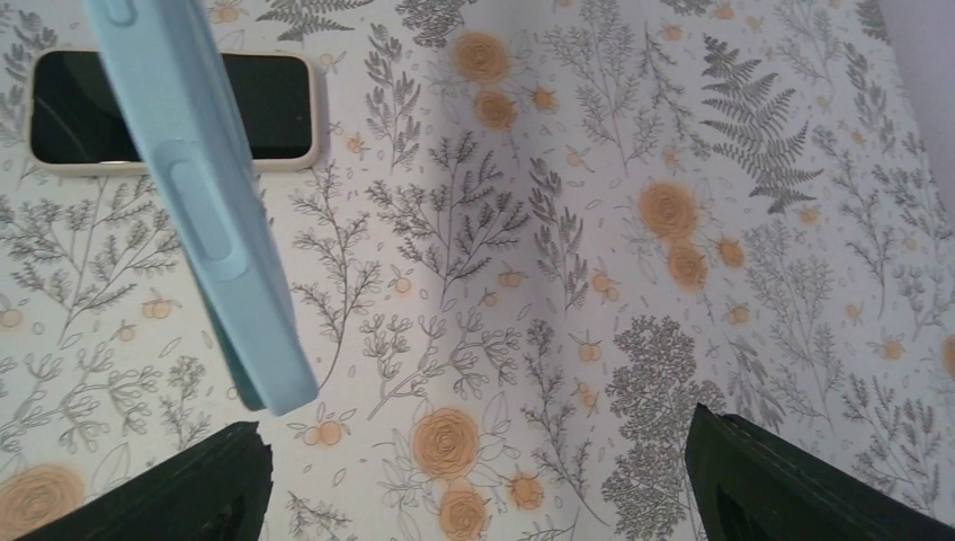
Prompt: Suppose the phone at pixel (81, 145) gets bumped leftward in the photo. Does that move it toward the centre?
A. yes
B. no
Response: B

Prompt: Is the phone at pixel (81, 145) farther from the right or left edge of the photo?
A. right
B. left
Response: A

